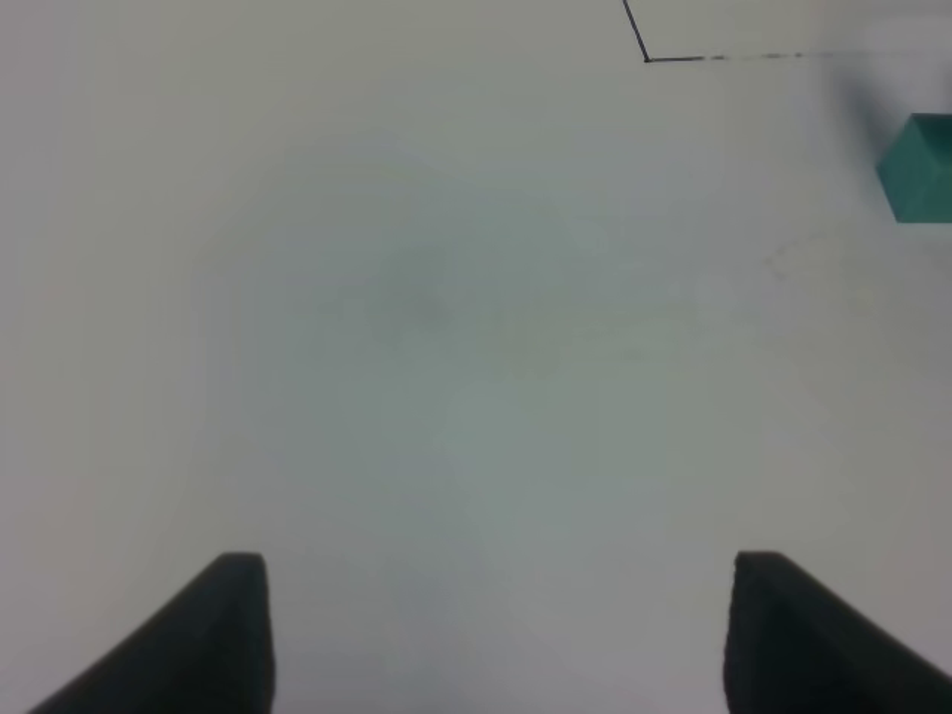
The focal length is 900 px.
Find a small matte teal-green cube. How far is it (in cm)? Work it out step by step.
Pixel: (917, 162)
Endpoints: (914, 115), (914, 222)
Apparent span = 222 - 115 = 107 px
True span ≈ 5.4 cm
Depth = focal length · true span / apparent span = 900 · 5.4 / 107 = 45.4 cm
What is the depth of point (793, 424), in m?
0.40
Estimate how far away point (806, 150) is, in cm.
49.5
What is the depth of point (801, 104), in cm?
51.4
